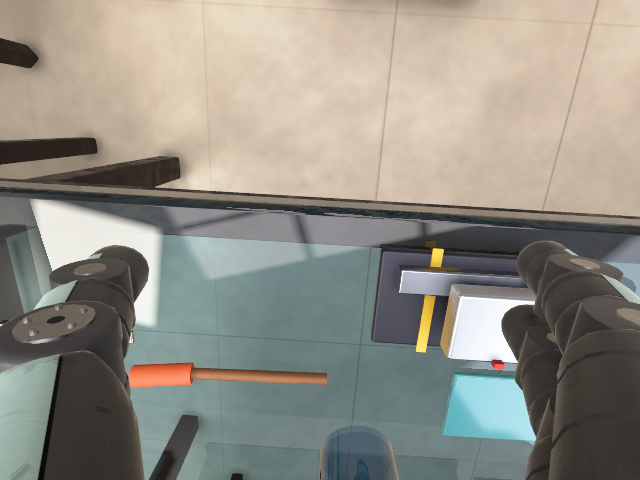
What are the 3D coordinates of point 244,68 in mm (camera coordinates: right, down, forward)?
(-225, -512, 1025)

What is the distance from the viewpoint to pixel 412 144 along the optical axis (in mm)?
1079

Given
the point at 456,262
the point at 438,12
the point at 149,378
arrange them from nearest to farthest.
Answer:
the point at 456,262 → the point at 149,378 → the point at 438,12

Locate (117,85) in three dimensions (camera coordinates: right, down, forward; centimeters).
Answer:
(-61.9, -47.3, 105.1)

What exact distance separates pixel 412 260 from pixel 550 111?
978 millimetres

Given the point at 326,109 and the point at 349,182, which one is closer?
the point at 326,109

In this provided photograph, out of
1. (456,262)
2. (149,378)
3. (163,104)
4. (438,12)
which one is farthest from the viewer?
(163,104)

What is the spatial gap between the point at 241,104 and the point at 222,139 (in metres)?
0.124

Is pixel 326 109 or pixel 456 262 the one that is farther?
pixel 326 109

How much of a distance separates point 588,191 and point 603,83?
321mm

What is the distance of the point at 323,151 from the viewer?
109.4 cm

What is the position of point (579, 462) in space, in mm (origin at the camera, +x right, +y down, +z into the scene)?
(37, 32, 49)

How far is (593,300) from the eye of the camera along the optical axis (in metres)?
0.089

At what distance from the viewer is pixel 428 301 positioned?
39.0 centimetres

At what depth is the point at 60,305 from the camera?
0.091 m

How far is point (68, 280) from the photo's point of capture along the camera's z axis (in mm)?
114

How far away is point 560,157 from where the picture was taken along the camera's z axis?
107.8 cm

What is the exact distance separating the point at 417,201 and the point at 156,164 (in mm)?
804

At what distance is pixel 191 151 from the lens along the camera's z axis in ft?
3.629

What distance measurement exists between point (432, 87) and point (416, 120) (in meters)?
0.101

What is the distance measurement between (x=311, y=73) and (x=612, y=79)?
882 millimetres

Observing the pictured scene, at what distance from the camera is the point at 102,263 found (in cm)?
12.9
